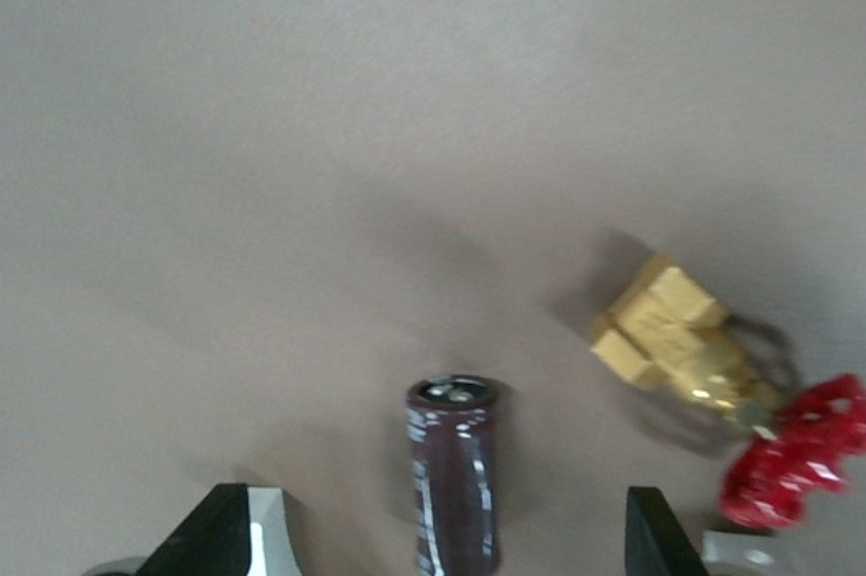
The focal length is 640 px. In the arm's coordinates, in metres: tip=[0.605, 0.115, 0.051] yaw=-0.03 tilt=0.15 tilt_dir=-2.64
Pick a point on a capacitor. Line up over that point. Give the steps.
Capacitor: pixel (455, 481)
Where the gripper would land: (457, 466)
Offset right in the picture ≈ -0.001 m
Offset up in the picture ≈ -0.005 m
Picture right, in the arm's axes = (cos(yaw), sin(yaw)) = (cos(-0.03), sin(-0.03)) = (1.000, -0.030)
Picture up, in the arm's axes = (-sin(yaw), cos(yaw)) = (0.030, 1.000)
Move = offset right * picture right + offset up * picture up = -0.001 * (1.000, -0.030) + (-0.005) * (0.030, 1.000) = (-0.001, -0.005) m
Target = tip + move = (0.605, 0.115) + (-0.001, -0.005) = (0.604, 0.110) m
Distance to move = sqrt((-0.001)^2 + (-0.005)^2) = 0.005 m
Lined up to begin with (within 0.02 m)? 0.005 < 0.02, so yes
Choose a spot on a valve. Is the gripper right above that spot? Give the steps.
Valve: pixel (720, 372)
Where the gripper would land: (457, 466)
Offset right in the picture ≈ 0.076 m
Offset up in the picture ≈ 0.031 m
Picture right, in the arm's axes = (cos(yaw), sin(yaw)) = (cos(-0.03), sin(-0.03)) = (1.000, -0.030)
Picture up, in the arm's axes = (-sin(yaw), cos(yaw)) = (0.030, 1.000)
Move = offset right * picture right + offset up * picture up = 0.076 * (1.000, -0.030) + 0.031 * (0.030, 1.000) = (0.077, 0.029) m
Target = tip + move = (0.605, 0.115) + (0.077, 0.029) = (0.682, 0.144) m
Distance to move = sqrt(0.077^2 + 0.029^2) = 0.082 m
Lined up (within 0.02 m)? 0.082 >= 0.02, so no
